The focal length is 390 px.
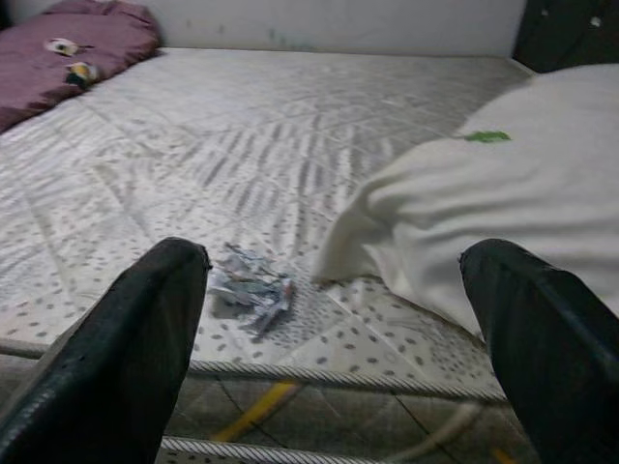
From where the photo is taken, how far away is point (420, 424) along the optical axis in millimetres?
304

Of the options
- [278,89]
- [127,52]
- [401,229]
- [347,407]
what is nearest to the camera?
[347,407]

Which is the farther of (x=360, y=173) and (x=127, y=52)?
(x=127, y=52)

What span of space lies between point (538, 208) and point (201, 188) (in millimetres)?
426

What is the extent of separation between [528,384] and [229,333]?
11.87 inches

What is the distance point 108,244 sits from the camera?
45.6 centimetres

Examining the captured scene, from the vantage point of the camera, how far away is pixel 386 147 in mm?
712

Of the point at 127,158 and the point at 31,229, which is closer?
the point at 31,229

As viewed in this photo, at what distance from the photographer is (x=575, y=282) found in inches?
2.85

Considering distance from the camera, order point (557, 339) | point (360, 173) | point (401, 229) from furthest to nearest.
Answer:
point (360, 173)
point (401, 229)
point (557, 339)

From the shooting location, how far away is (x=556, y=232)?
0.290 metres

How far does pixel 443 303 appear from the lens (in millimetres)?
343

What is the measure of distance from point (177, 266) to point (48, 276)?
411 mm

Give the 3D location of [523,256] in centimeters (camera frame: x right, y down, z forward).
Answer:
(4.6, 0.6, 8.4)

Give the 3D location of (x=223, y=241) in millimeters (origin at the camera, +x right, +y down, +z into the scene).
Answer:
(-100, 14, 464)

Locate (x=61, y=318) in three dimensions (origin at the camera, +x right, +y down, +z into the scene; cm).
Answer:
(-22.7, 8.2, 36.3)

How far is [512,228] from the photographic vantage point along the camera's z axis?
30.4 cm

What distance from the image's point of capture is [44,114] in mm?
839

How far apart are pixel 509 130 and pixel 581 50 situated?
32.87 inches

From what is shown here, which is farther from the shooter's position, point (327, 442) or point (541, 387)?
point (327, 442)

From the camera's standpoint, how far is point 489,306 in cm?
9.1

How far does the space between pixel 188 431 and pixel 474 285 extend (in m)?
0.306

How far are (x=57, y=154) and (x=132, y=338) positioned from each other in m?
0.745
